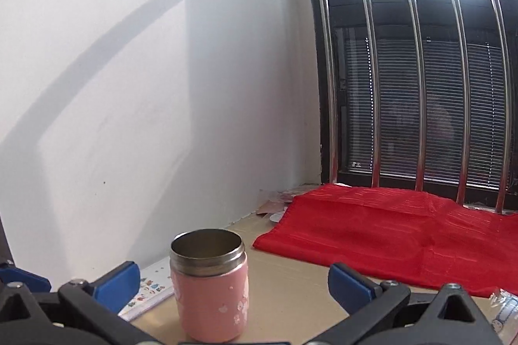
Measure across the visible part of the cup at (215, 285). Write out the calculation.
Physical size: about 7.6 cm
Edge pixels: (174, 289), (247, 283)
Size in pixels = sqrt((247 - 174)^2 + (289 - 283)^2) = 73 px
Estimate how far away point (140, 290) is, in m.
0.397
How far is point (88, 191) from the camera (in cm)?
37.0
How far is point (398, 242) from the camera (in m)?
0.459
